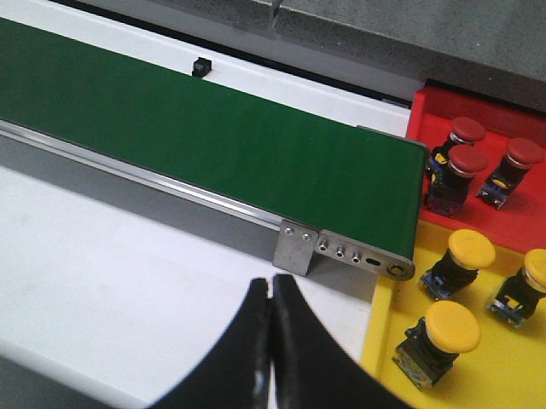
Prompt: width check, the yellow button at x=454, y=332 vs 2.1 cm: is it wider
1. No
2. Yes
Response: 2. Yes

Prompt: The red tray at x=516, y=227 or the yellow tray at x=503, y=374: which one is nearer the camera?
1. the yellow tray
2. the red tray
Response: 1. the yellow tray

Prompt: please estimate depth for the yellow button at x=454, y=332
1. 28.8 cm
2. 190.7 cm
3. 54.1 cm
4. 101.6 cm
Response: 1. 28.8 cm

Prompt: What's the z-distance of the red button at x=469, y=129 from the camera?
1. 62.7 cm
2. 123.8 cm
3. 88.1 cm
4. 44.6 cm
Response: 4. 44.6 cm

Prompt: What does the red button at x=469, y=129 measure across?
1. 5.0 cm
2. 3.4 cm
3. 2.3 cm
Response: 2. 3.4 cm

